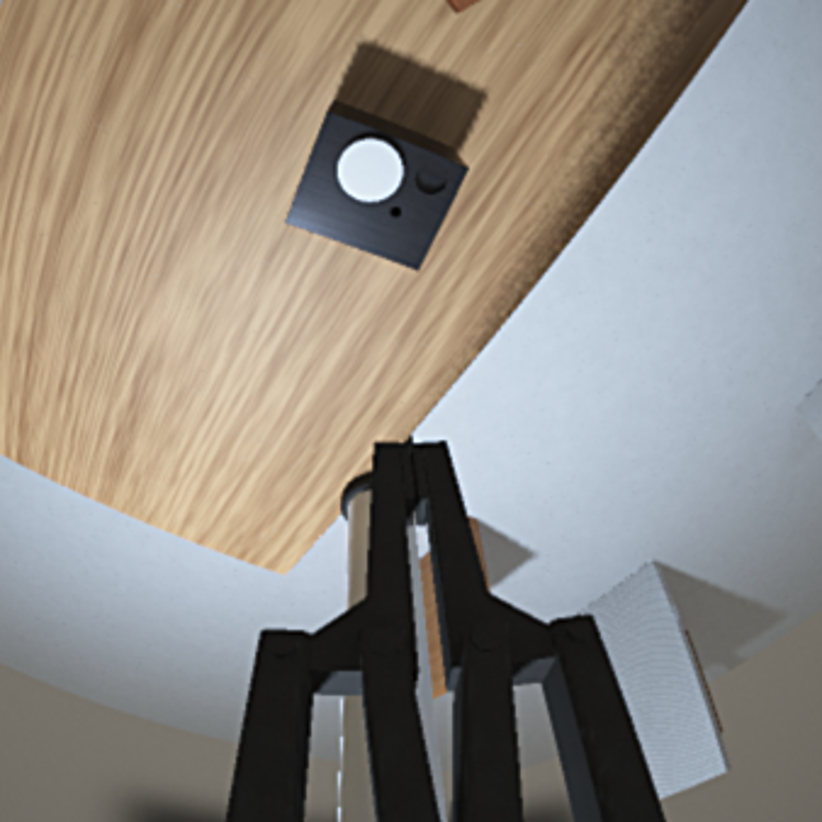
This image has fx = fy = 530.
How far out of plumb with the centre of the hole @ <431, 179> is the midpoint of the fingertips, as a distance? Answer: 3.3 centimeters
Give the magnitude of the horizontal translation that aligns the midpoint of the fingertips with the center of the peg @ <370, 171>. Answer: 0.8 centimeters
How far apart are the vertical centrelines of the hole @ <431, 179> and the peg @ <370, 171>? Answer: 4.0 centimeters
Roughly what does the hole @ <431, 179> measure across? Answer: 2.1 centimeters
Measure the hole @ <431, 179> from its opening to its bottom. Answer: 0.7 centimeters
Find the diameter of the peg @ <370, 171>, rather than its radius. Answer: 4.0 centimeters
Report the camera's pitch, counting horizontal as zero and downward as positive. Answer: 50°
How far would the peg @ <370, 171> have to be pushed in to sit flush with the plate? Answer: 0.7 centimeters
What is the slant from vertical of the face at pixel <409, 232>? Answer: 90°
